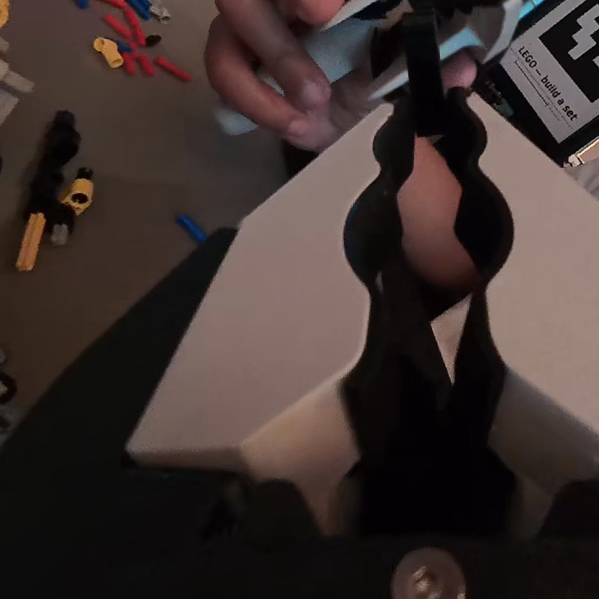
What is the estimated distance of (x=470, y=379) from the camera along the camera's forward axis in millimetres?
366

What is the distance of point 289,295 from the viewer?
88 mm

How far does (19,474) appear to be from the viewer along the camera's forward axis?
0.075 metres

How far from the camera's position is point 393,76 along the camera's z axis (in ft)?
0.623

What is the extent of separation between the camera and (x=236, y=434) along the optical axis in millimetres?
73

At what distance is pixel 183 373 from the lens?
0.265ft

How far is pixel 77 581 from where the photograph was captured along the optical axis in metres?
0.066

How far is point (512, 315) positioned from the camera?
0.256 feet
